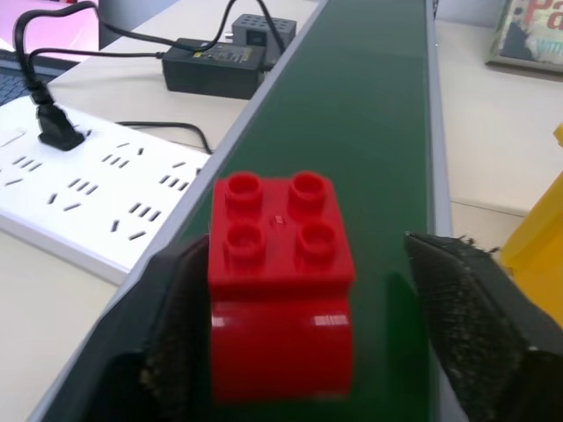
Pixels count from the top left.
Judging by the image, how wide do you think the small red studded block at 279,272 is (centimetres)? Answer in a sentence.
Width-wise, the small red studded block at 279,272 comes in at 3.1 centimetres.
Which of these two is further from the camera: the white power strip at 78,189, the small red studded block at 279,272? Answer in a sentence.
Looking at the white power strip at 78,189 and the small red studded block at 279,272, the one further back is the white power strip.
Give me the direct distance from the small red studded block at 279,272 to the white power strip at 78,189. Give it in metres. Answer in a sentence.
The small red studded block at 279,272 and the white power strip at 78,189 sit about 0.156 metres from each other.
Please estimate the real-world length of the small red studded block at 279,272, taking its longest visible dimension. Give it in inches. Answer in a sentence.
The longest measurement of the small red studded block at 279,272 is around 2.2 inches.
